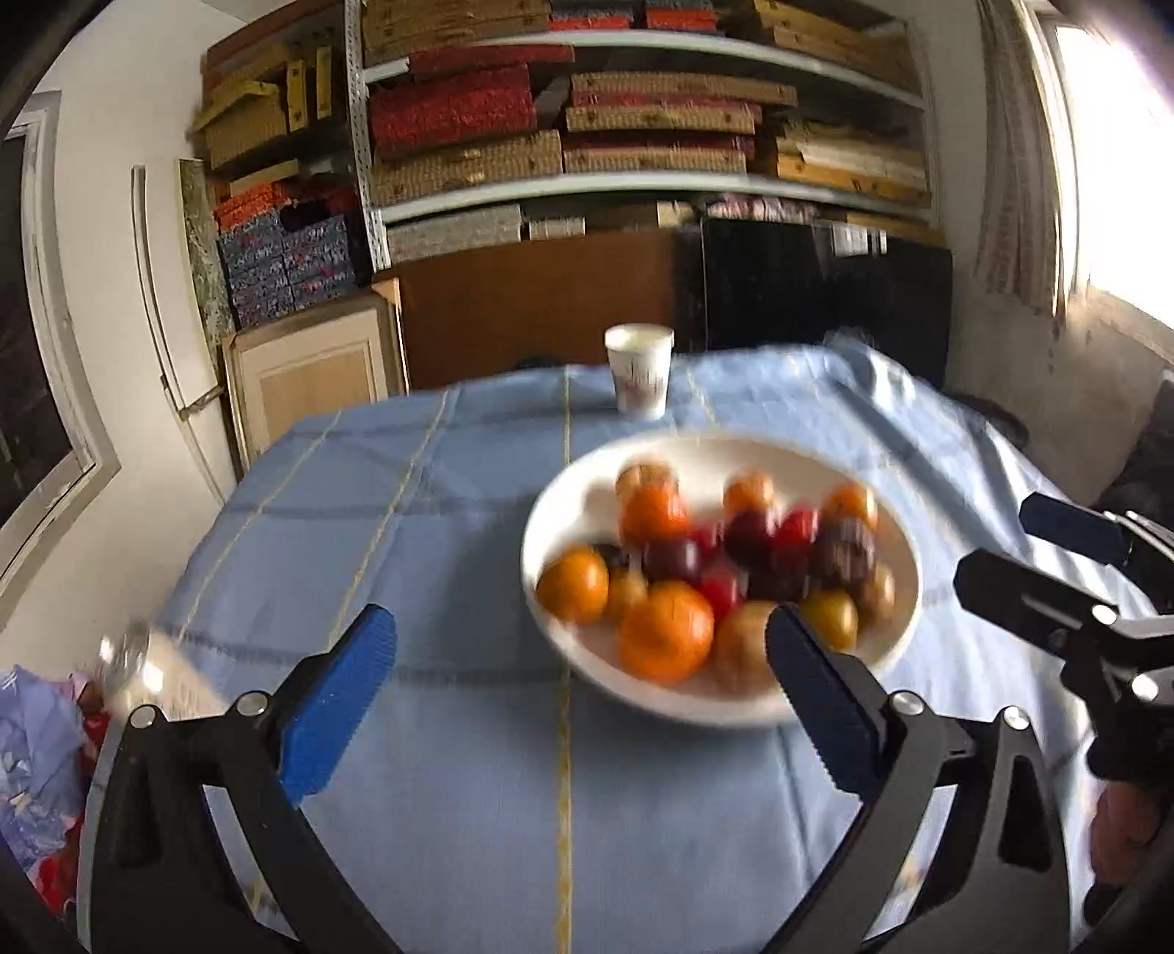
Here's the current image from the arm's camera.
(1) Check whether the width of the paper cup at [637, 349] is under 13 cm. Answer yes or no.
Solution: yes
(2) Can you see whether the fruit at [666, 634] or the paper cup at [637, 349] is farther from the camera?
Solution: paper cup
